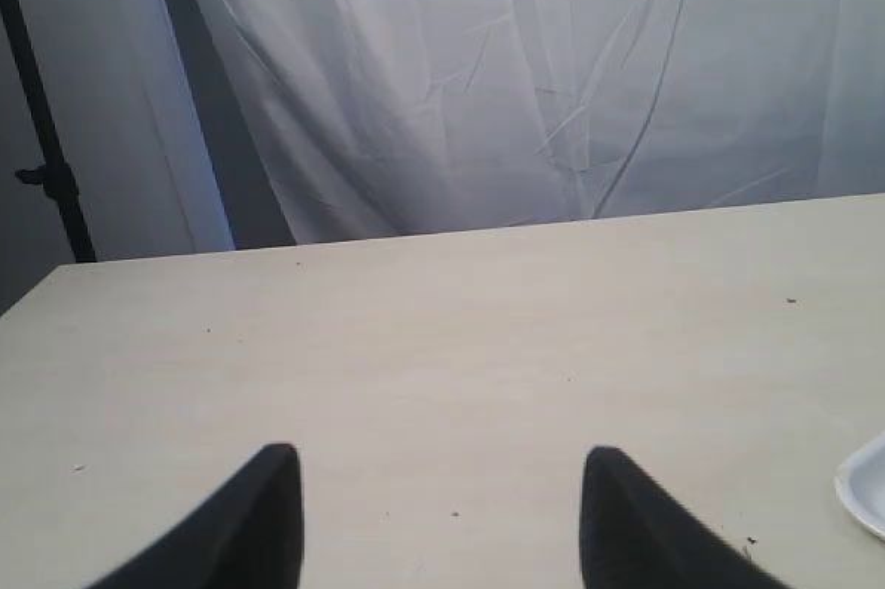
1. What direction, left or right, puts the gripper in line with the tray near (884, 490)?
right
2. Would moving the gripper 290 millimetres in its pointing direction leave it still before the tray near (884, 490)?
no
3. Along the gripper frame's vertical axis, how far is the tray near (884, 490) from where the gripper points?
down 137 millimetres
